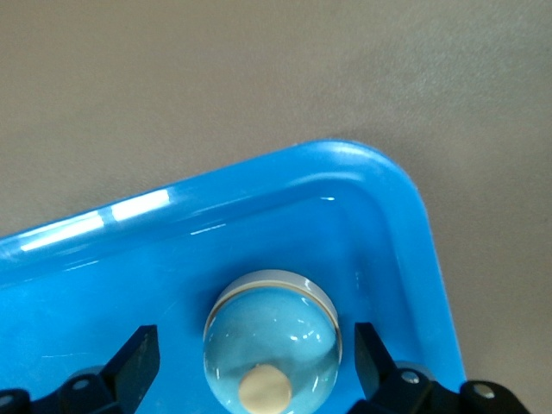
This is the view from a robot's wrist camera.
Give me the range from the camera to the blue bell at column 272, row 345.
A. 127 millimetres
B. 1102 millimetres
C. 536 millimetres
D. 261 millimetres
A
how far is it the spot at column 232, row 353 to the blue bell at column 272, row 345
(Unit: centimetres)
1.6 centimetres
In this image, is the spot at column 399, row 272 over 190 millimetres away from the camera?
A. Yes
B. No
B
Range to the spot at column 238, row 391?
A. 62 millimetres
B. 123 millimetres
B
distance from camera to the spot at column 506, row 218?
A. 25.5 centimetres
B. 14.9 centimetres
B
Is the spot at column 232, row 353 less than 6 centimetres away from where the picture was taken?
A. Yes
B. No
B
